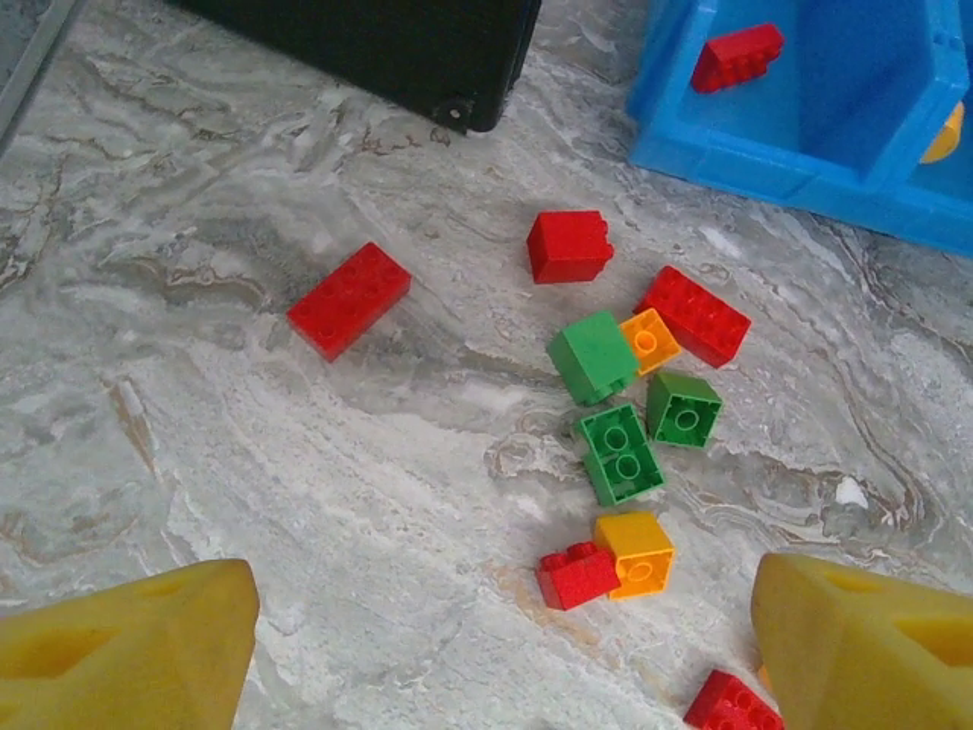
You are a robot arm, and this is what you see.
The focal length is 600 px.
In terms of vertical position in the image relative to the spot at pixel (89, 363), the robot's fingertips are further down.
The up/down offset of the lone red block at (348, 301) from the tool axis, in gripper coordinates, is 1.4in down.
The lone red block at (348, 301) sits 9.9in from the gripper's fingertips.
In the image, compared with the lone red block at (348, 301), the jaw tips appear lower.
